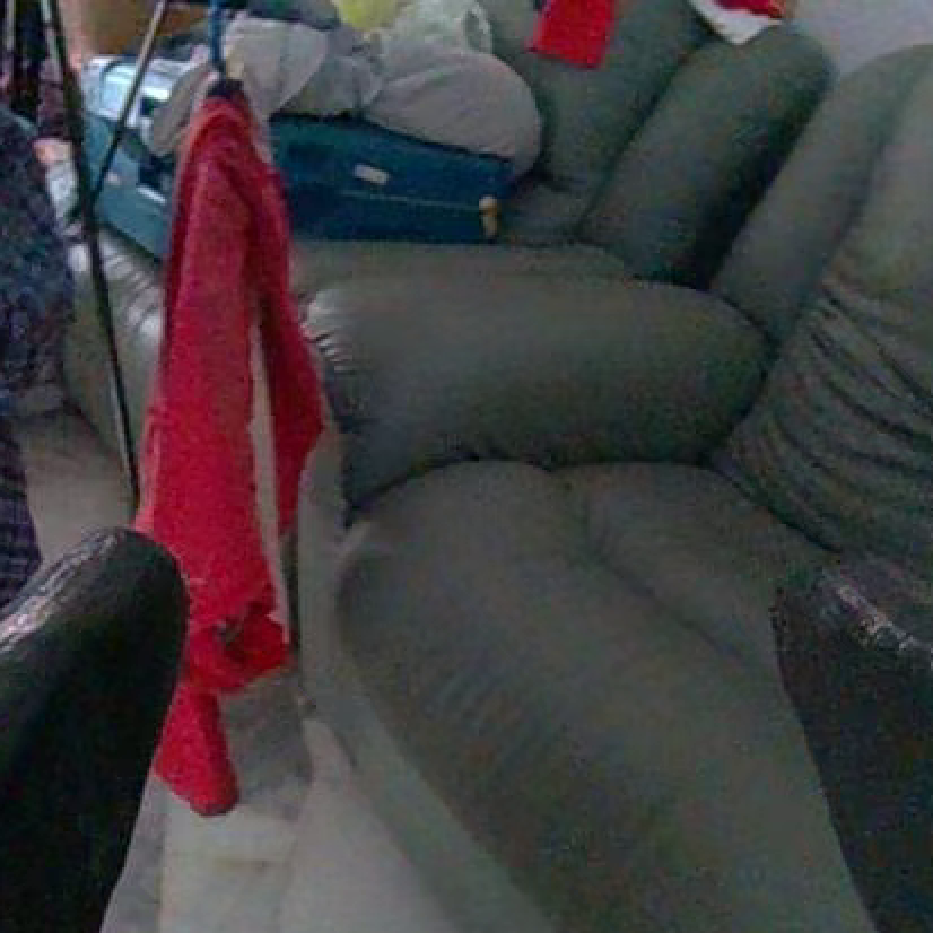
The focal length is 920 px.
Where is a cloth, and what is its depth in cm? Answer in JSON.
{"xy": [229, 276], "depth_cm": 58.5}
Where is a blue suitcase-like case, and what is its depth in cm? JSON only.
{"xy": [364, 181], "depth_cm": 110.2}
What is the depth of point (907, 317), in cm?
89.0
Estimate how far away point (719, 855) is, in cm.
54.4
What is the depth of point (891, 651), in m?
0.079
